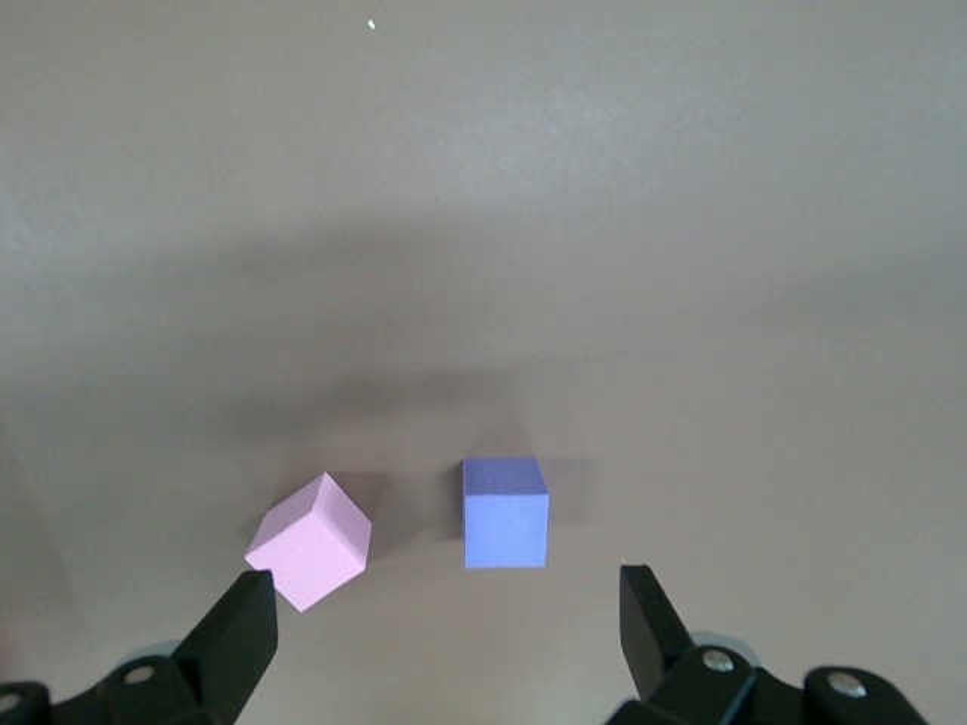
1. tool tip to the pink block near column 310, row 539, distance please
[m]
0.28
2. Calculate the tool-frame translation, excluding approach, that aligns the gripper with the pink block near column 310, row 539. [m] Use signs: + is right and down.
-0.11, 0.09
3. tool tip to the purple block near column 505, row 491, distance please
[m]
0.26
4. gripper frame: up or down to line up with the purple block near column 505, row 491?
down
